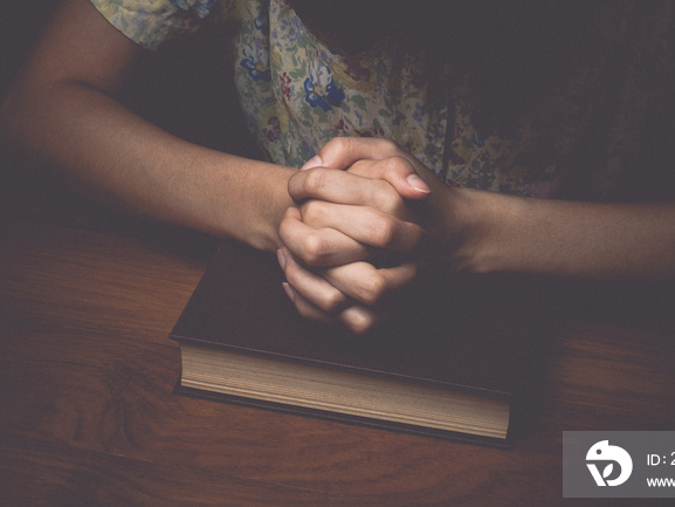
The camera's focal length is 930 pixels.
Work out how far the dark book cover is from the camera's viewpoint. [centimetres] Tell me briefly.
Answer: The z-distance from the camera to the dark book cover is 40.2 centimeters.
